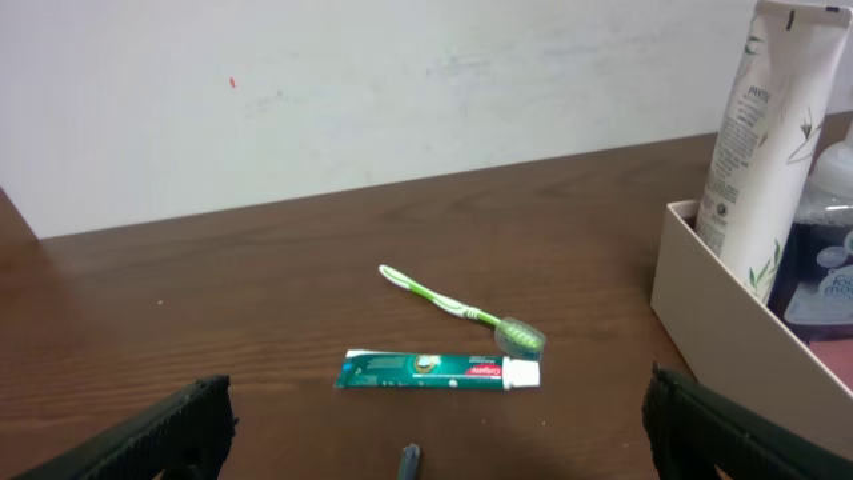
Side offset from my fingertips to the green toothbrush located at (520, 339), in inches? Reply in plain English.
Seen from the wrist camera, the green toothbrush located at (520, 339) is offset from the fingertips by 2.5in right.
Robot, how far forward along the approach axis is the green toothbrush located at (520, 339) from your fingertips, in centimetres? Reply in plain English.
Along the tool axis, the green toothbrush located at (520, 339) sits beyond the tool tip by 17.4cm.
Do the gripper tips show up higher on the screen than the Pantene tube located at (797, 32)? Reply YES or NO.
NO.
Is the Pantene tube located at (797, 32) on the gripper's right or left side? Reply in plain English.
To center on the Pantene tube located at (797, 32), the arm must translate right.
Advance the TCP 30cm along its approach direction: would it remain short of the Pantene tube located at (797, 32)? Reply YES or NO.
NO.
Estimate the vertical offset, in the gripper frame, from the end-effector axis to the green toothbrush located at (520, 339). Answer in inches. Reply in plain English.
The gripper's vertical error to the green toothbrush located at (520, 339), expressed in its own frame, is 4.9in down.
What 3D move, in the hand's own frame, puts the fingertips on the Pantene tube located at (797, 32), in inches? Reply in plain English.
The TCP reaches the Pantene tube located at (797, 32) after a tool-frame translation of 6.7in right, 2.8in up and 6.0in forward.
